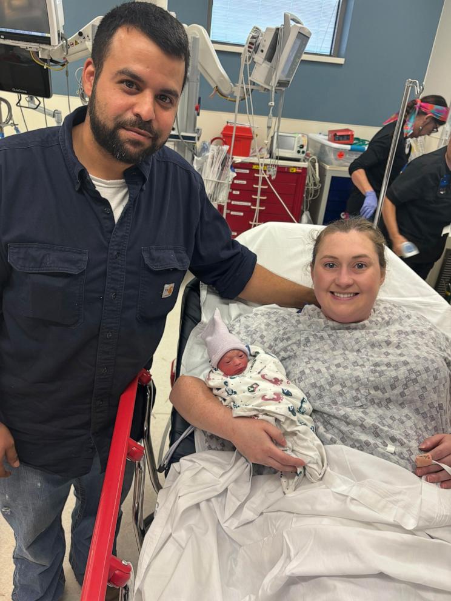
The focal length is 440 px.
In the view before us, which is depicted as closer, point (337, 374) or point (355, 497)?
point (355, 497)

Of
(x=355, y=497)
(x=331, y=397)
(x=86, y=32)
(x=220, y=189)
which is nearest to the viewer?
(x=355, y=497)

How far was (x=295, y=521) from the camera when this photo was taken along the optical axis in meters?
0.94

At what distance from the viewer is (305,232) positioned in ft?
6.49

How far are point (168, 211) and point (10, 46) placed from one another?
5.83ft

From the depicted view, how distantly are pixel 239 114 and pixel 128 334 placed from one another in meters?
4.10

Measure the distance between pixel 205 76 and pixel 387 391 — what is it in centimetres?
212

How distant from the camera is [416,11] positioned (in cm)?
444

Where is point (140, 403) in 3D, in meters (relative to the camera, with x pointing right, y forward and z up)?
(-0.25, 1.30, -0.31)

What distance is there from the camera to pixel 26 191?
94cm

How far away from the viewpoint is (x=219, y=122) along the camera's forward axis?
4777 mm

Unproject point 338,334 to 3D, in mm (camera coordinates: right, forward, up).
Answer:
(352, 1365, -105)

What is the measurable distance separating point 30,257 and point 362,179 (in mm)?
2509

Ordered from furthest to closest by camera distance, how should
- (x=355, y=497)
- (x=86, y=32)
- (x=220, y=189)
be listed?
(x=220, y=189) > (x=86, y=32) > (x=355, y=497)

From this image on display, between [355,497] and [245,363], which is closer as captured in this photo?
[355,497]

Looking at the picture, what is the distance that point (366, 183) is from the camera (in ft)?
9.61

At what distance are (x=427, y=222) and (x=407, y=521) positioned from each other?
6.34 feet

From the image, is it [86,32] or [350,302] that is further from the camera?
[86,32]

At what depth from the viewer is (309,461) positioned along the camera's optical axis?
3.37 ft

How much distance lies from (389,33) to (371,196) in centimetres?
279

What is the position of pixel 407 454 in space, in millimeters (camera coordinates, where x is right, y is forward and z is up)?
(460, 1109, -391)

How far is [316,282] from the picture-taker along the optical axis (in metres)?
1.41

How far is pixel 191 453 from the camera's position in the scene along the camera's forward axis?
1219 millimetres
